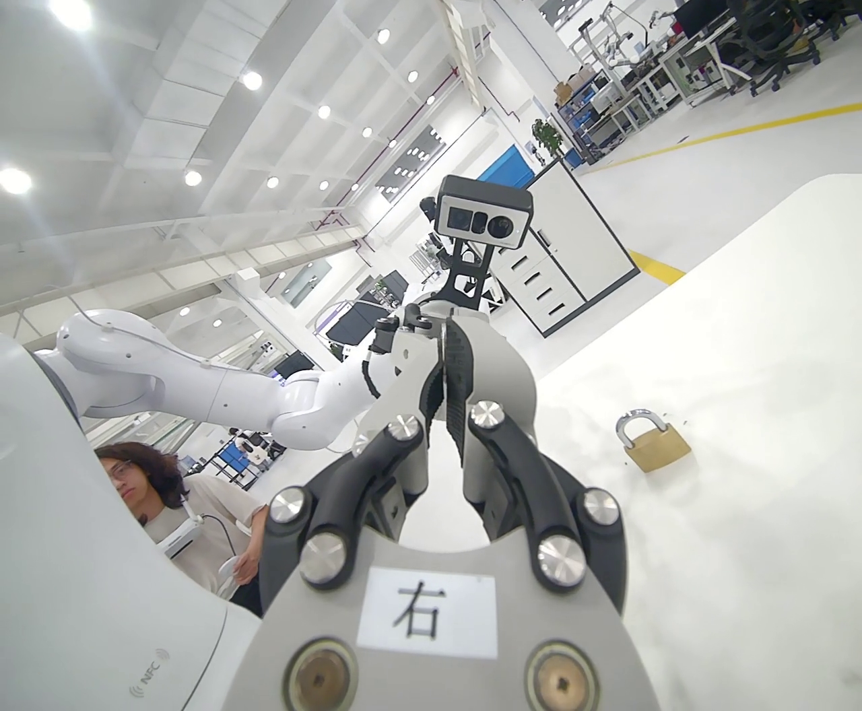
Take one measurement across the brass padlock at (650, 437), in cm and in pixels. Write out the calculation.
Real span ≈ 4.2 cm
Edge pixels: (629, 456), (668, 423)
Apparent span = √((668 − 629)² + (456 − 423)²) = 51 px
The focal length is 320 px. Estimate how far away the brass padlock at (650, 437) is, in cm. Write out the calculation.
Distance = focal length × real span ÷ apparent span = 320 × 4.2 ÷ 51 = 26.4 cm
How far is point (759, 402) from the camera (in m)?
0.247
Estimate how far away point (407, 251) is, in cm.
574.3
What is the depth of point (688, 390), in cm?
30.8
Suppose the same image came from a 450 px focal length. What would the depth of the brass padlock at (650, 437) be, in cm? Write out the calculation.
Distance = focal length × real span ÷ apparent span = 450 × 4.2 ÷ 51 = 37.1 cm
